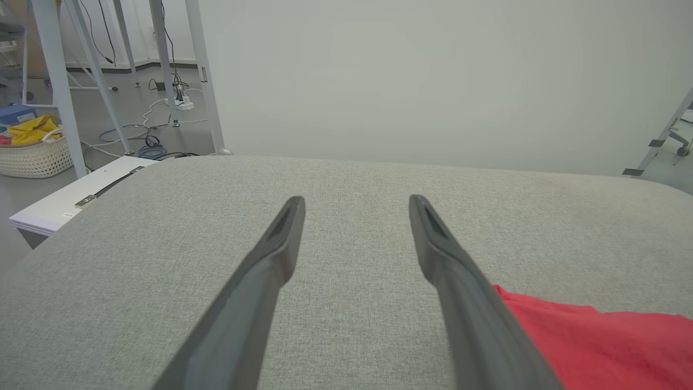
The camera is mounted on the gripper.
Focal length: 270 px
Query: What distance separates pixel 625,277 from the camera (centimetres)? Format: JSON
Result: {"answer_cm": 27}
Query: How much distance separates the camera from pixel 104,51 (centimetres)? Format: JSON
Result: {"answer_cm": 210}
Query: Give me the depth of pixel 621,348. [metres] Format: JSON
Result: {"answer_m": 0.17}
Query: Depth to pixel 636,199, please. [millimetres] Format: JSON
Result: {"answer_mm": 423}
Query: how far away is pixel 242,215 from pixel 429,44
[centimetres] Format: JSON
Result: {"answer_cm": 52}
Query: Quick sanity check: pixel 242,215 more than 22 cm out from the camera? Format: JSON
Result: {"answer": true}
